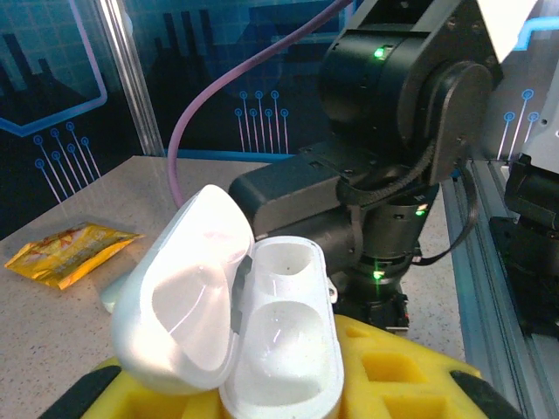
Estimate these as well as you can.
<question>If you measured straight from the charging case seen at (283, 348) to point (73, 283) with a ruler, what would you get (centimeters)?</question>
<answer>49.2cm or so.</answer>
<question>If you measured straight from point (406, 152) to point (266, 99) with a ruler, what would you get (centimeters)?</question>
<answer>61.0cm or so.</answer>
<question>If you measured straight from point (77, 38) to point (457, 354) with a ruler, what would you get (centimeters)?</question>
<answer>82.8cm or so.</answer>
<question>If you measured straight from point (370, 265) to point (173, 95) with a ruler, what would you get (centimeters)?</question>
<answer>72.2cm or so.</answer>
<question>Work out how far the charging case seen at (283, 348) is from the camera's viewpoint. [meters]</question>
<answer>Roughly 0.066m from the viewpoint.</answer>
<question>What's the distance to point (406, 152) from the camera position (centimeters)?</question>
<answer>Estimated at 16.7cm.</answer>
